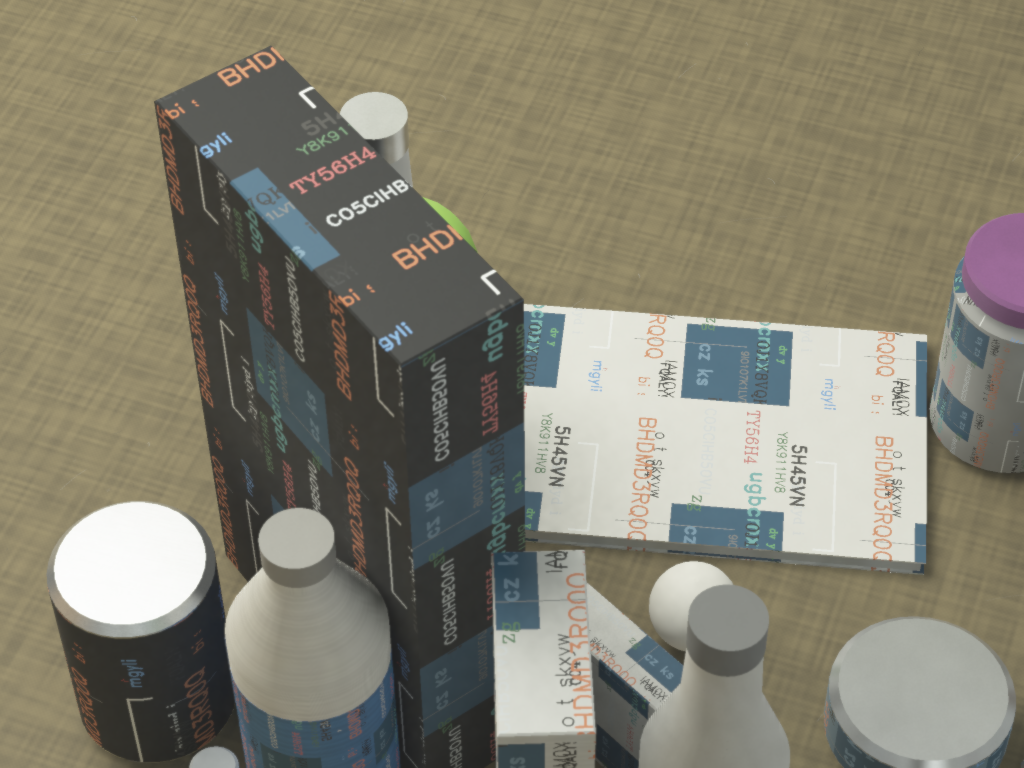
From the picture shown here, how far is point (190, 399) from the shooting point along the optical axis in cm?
130.0

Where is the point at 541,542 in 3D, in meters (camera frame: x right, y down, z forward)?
(0.015, 0.078, 1.238)

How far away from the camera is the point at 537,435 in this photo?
4.167 feet

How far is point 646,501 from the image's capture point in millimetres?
1242

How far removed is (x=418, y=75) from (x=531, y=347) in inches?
9.01

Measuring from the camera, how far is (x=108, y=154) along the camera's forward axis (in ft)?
4.651

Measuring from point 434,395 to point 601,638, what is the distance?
210 millimetres

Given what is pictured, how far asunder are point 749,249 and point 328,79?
27.3 cm

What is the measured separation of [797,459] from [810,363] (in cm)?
6.5

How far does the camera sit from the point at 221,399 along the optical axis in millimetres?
1116

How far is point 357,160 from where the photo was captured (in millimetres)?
977

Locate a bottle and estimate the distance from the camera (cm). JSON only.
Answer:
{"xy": [311, 655], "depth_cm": 101.1}

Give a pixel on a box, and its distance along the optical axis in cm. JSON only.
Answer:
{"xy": [353, 376], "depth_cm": 95.7}

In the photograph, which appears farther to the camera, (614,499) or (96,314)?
(96,314)

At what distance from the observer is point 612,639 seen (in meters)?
1.101

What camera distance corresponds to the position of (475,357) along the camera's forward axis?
36.83 inches

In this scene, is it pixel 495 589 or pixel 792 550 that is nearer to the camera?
pixel 495 589

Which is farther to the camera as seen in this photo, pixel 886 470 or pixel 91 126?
pixel 91 126

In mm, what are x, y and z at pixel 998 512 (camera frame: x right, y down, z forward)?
(243, 64, 1249)
